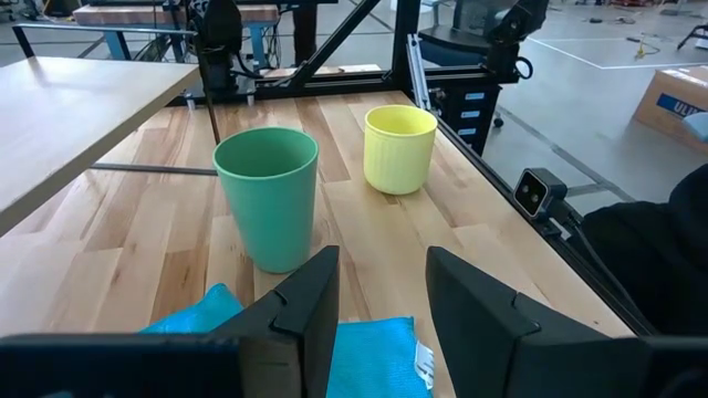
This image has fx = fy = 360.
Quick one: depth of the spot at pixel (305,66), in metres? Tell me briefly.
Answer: Maybe 0.68 m.
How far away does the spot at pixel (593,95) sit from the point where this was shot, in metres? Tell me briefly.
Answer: It's 3.18 m away.
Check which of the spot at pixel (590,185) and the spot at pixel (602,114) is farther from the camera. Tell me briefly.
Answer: The spot at pixel (602,114), by depth.
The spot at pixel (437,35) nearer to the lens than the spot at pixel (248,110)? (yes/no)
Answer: no
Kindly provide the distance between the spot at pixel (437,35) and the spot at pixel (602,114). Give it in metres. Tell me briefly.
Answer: 1.55 m
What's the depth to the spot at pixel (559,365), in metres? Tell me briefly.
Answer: 0.05 m or so.
